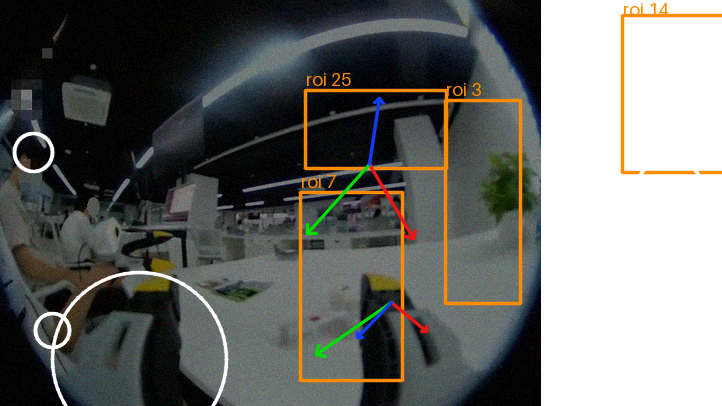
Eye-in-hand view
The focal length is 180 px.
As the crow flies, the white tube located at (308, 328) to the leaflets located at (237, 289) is 0.29m.
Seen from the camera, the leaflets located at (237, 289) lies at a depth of 0.43m.
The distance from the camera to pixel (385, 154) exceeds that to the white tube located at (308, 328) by 3.72m.
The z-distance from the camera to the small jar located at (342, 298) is 0.27m.
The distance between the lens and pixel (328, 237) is 2.49m.
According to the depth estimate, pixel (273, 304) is 0.34m from the camera.
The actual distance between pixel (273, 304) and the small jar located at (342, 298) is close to 0.15m.
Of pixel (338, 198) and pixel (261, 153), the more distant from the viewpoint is pixel (338, 198).
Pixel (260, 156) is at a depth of 4.41m.
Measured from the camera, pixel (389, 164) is 3.96m away.
